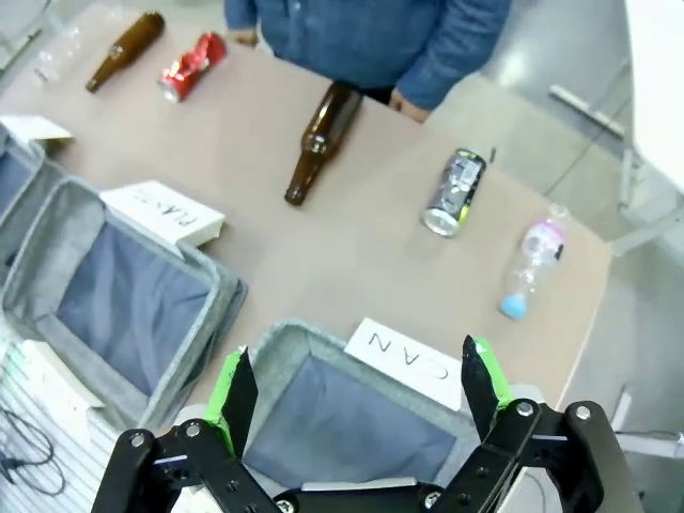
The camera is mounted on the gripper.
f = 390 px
**i need the depth for pixel <165, 167>**
~20.6 inches.

**From this vantage point, how far off is pixel <356, 50>?**
~21.8 inches.

**distance pixel <165, 167> and the dark can at <454, 192>**
~16.1 inches.

**the depth at the red can at <192, 64>?**
~20.8 inches.

**Measure how far the red can at <192, 64> and pixel <143, 257> are from each other.**
~12.2 inches.

